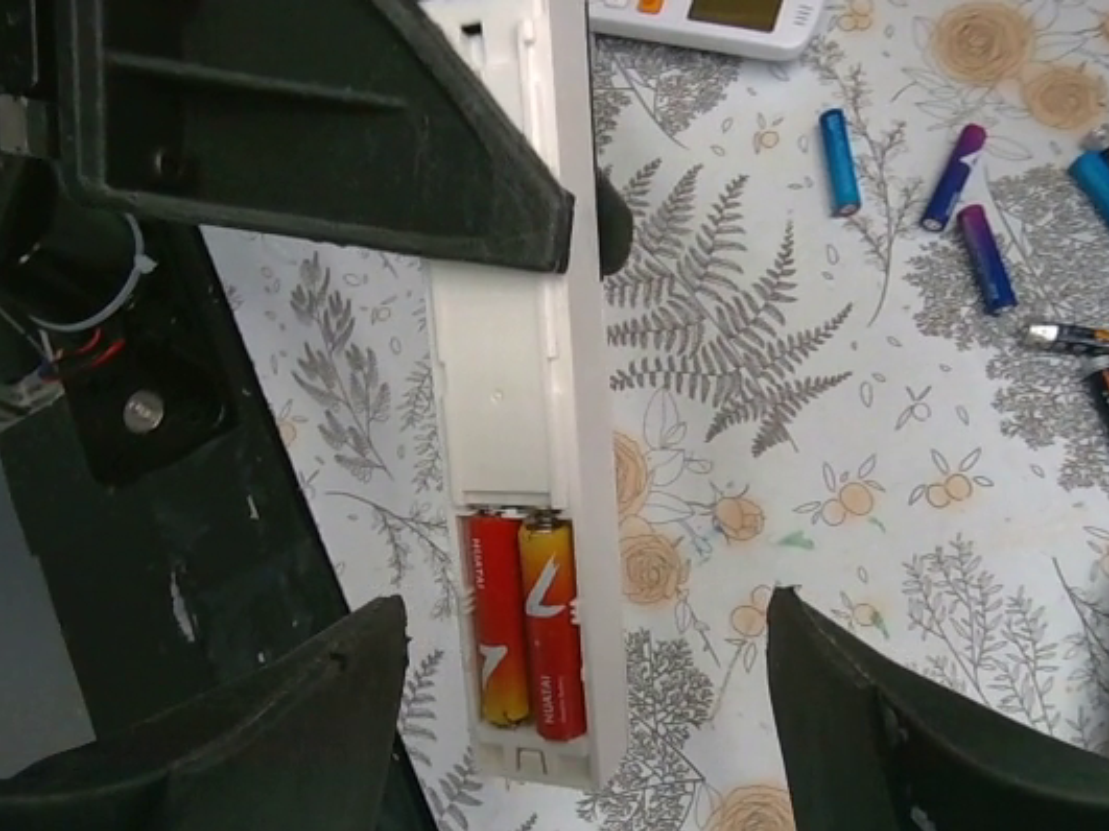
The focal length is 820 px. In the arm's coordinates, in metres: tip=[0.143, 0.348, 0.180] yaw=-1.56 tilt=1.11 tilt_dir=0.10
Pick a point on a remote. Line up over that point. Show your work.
Remote: pixel (516, 376)
Spot straight below the gripper: (593, 620)
Gap right in the image ≈ -0.010 m
Gap up in the image ≈ 0.041 m
Image right, in the arm's axes = (cos(yaw), sin(yaw)) = (cos(-1.56), sin(-1.56)) = (0.011, -1.000)
Image up, in the arm's axes = (-sin(yaw), cos(yaw)) = (1.000, 0.011)
Move = gap right × image right + gap up × image up = -0.010 × (0.011, -1.000) + 0.041 × (1.000, 0.011) = (0.041, 0.010) m
Goal = tip + move = (0.143, 0.348) + (0.041, 0.010) = (0.184, 0.358) m
Length of the move = √(0.041² + 0.010²) = 0.042 m
Lined up before the move (within 0.02 m)? 0.042 ≥ 0.02, so no
